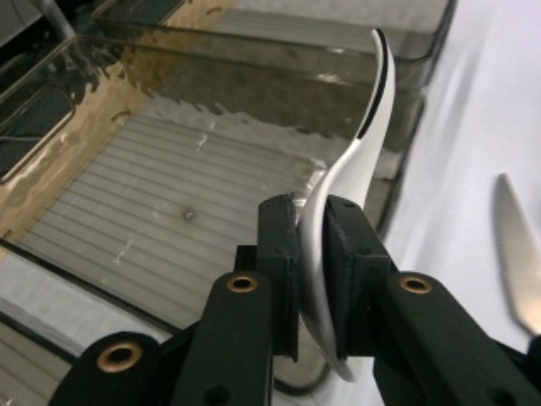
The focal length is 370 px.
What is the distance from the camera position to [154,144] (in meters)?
0.30

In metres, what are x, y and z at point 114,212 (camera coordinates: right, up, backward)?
(-0.115, -0.007, -0.270)

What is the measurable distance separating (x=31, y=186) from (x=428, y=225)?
0.933 feet

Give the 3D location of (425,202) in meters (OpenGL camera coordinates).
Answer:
(0.100, 0.001, -0.235)

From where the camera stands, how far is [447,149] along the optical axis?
0.835 ft

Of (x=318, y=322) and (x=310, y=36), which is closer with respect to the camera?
(x=318, y=322)

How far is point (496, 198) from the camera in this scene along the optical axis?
226 mm

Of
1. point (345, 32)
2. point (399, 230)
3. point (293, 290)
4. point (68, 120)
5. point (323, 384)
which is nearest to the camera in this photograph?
point (293, 290)

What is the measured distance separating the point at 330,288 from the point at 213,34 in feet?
0.67

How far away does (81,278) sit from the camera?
0.24m

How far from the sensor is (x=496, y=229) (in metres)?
0.22

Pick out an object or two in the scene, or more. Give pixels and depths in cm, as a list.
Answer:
- ribbed bin floor (136, 220): 26.3 cm
- spoon (347, 170): 12.0 cm

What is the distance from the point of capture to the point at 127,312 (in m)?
0.22

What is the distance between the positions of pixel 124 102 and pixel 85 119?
0.04m

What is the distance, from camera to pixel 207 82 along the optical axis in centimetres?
25.9

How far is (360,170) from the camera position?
0.12 metres

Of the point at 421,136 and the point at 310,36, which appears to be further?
the point at 310,36

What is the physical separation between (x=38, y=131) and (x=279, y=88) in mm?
186
